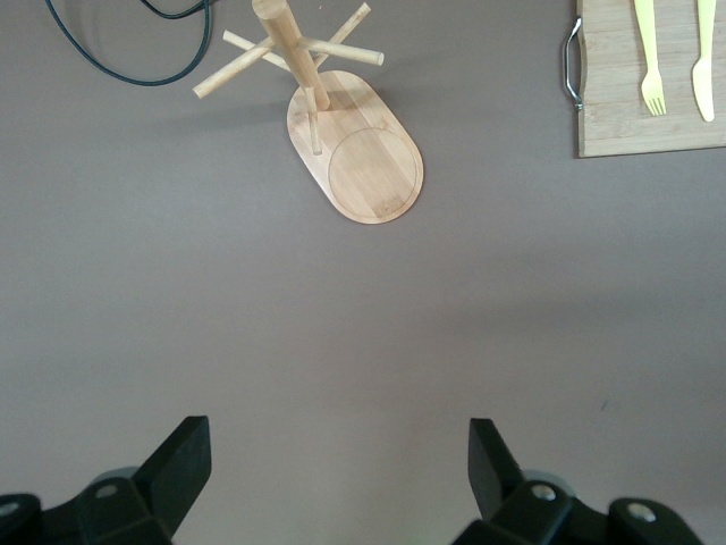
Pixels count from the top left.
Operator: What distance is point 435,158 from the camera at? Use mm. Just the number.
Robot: 602
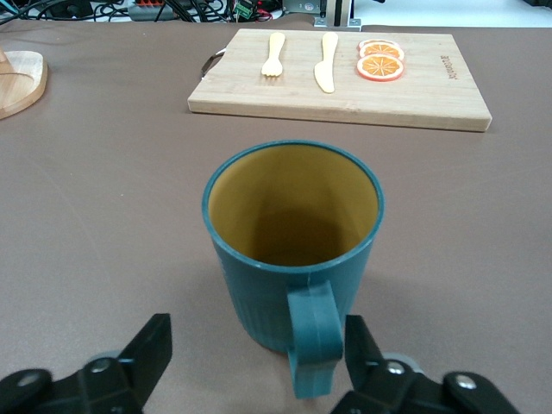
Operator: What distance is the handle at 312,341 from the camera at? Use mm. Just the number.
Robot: 121
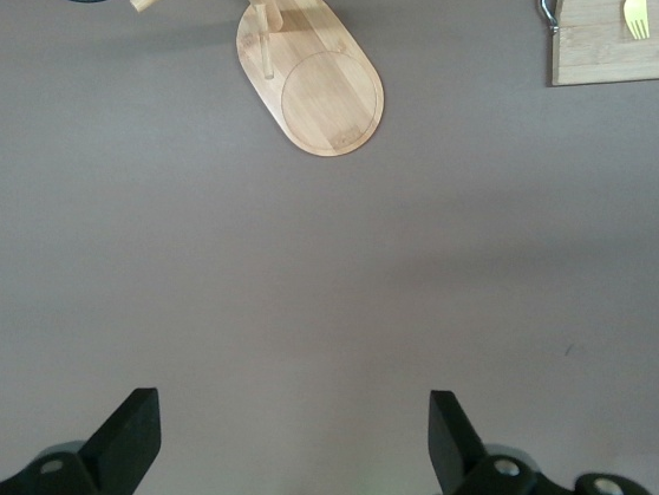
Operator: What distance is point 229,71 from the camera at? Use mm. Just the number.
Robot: 578
